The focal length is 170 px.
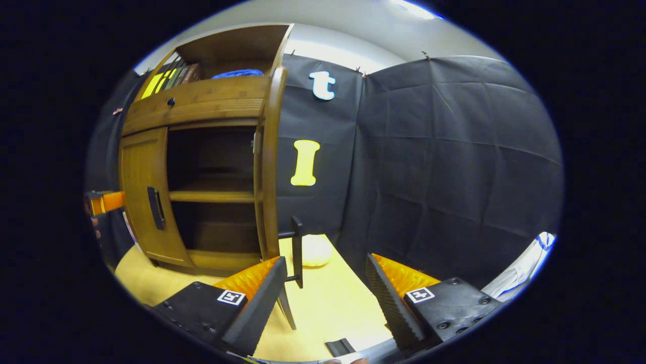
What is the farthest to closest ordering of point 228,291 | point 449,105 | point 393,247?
point 393,247, point 449,105, point 228,291

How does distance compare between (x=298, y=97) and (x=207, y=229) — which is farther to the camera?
(x=298, y=97)

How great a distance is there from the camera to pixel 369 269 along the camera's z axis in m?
0.128

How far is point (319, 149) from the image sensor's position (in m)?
1.090

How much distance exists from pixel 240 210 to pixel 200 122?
615 mm

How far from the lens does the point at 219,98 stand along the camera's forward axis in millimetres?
306

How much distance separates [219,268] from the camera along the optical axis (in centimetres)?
44.7

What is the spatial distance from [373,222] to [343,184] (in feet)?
1.285

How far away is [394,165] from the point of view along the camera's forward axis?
0.886 m

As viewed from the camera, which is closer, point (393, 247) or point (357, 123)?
point (393, 247)

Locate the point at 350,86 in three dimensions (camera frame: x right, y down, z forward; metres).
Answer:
(0.223, -0.961, 1.126)

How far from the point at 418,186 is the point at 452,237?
1.129ft

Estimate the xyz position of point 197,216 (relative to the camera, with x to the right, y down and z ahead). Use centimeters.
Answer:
(-69.4, 18.7, 67.5)

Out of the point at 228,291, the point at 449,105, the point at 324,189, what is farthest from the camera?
the point at 324,189

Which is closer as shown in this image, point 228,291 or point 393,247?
point 228,291

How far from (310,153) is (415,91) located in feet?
2.729

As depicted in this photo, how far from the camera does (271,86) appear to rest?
4.77 inches

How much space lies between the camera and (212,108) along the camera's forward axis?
30.5 centimetres

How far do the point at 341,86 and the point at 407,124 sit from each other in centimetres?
69.2

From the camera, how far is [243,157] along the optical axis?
740mm

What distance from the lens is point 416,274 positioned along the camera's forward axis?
0.088 meters

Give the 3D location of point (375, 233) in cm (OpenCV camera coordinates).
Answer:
(33.4, 35.3, 97.5)

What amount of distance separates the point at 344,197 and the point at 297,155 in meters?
0.504
